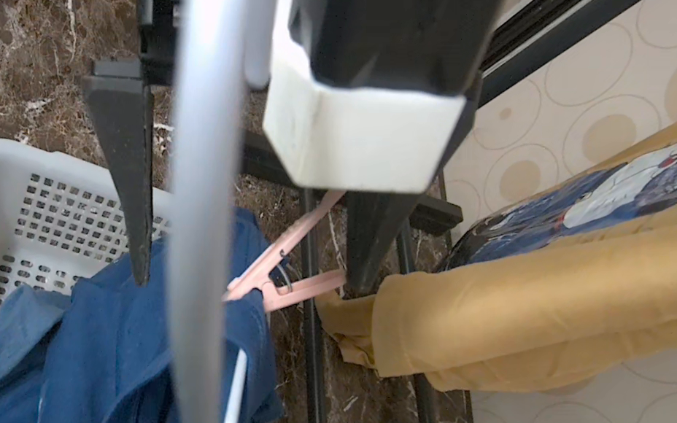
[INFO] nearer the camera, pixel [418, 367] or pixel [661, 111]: pixel [418, 367]
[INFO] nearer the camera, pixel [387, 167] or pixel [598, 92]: pixel [387, 167]
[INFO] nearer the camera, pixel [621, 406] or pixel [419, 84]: pixel [419, 84]
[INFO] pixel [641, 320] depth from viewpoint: 229 millimetres
